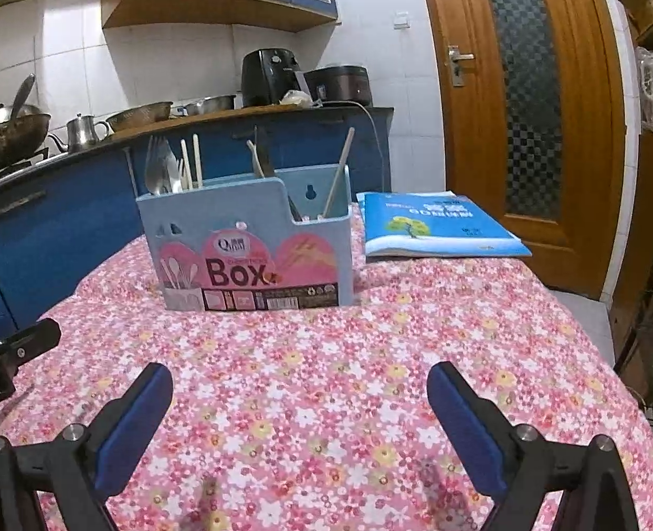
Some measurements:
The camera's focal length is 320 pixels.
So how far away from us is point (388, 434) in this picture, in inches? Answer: Roughly 5.9 inches.
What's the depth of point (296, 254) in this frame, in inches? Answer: About 10.0 inches from the camera.
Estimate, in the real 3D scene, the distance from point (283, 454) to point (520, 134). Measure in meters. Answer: 1.390 meters or so.
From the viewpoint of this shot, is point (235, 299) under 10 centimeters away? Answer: no
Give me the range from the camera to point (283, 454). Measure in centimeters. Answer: Point (283, 454) sits about 14.3 centimeters away.
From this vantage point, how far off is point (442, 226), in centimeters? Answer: Maybe 40.2 centimeters.
